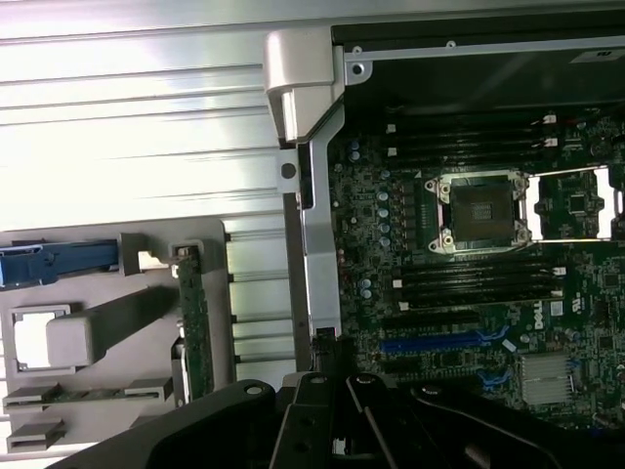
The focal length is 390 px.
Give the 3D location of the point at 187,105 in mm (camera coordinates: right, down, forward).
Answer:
(-118, -128, 365)

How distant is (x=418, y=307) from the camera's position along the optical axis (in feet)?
1.12

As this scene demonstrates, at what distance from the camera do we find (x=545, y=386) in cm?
35.6

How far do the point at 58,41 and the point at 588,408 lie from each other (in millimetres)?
616

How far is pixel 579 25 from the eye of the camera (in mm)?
204

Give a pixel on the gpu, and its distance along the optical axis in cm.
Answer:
[194, 328], 30.7 cm

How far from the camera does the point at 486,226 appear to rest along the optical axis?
35.2cm

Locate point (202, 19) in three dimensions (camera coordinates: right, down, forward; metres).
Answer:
(-0.103, -0.209, 0.361)

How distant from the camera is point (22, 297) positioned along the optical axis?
36.4 cm

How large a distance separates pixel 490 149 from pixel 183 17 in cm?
31.4

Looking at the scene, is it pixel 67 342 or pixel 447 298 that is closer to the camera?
pixel 67 342

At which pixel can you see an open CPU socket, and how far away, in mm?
(479, 210), 352 mm

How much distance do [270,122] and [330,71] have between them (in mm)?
174

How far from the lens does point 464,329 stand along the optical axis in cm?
35.6

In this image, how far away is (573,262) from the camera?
35.7cm

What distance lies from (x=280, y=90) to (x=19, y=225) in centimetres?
32.2

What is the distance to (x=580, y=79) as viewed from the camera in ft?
0.94

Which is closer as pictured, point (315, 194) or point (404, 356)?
point (315, 194)
